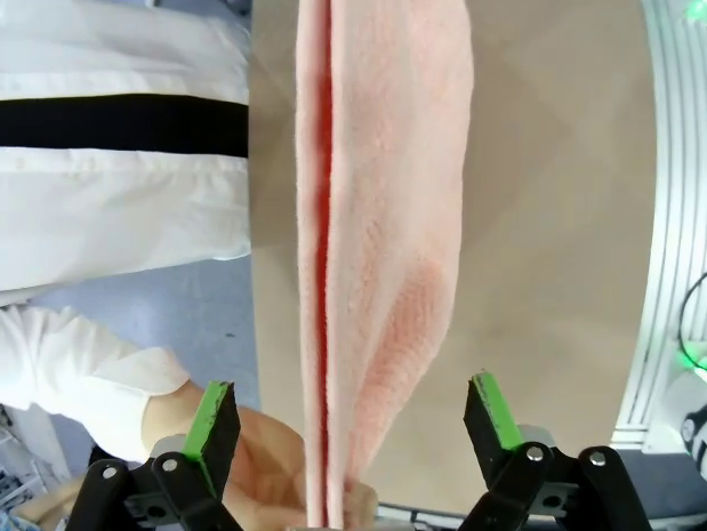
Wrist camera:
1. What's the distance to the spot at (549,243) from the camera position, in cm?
It's about 50.8 centimetres away.
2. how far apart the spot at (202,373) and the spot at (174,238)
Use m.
About 1.550 metres.
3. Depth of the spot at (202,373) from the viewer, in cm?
Its depth is about 189.0 centimetres.
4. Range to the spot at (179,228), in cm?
Close to 53.6 centimetres.
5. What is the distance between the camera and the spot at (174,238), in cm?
It's 53.4 centimetres away.
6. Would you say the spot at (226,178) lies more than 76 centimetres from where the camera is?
No.
